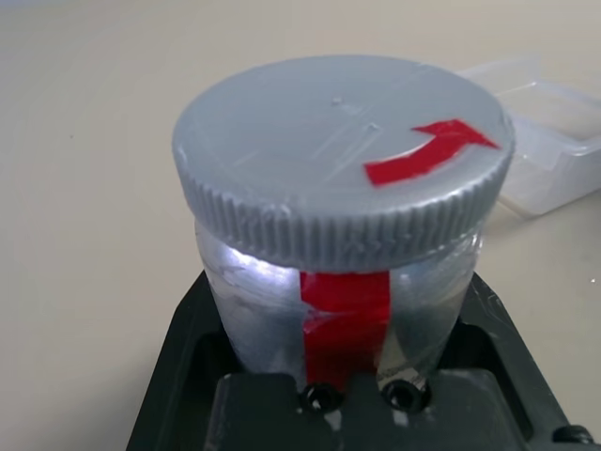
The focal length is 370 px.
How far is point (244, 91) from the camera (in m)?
0.072
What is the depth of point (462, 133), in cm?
5.9
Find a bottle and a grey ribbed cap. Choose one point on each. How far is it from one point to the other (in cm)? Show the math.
Bottle: pixel (343, 178), depth: about 5.2 cm
Grey ribbed cap: pixel (283, 147), depth: about 5.8 cm
Offset across the image: about 1.0 cm
Depth offset = 5.8 - 5.2 = 0.6 cm
Distance = sqrt(offset across the image^2 + depth offset^2) = sqrt(1.0^2 + 0.6^2) = 1.2 cm
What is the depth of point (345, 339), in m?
0.063
